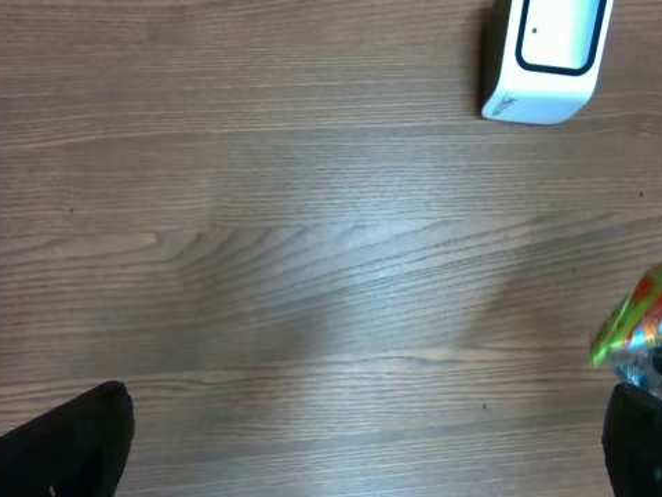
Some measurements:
**Which has more distance from the camera: the spot at pixel (371, 384) or the spot at pixel (614, 450)?**
the spot at pixel (371, 384)

**Report the depth value at the spot at pixel (610, 86). Report lengths in millimetres. Roughly is fine.**
442mm

**What's the distance from my viewpoint to the spot at pixel (171, 108)? Report lengths in millimetres. Roughly is fine.**
417mm

**Report the depth value at the spot at pixel (344, 421). Report lengths in millimetres. Roughly is fine.**
407mm

**What's the range from the camera to the spot at pixel (592, 322)? Report lengths in millimetres. Roughly is fine.**
426mm

**Can you tell how far the spot at pixel (550, 166) is from the camera? Report lengths in millimetres. Roughly is fine.**
434mm

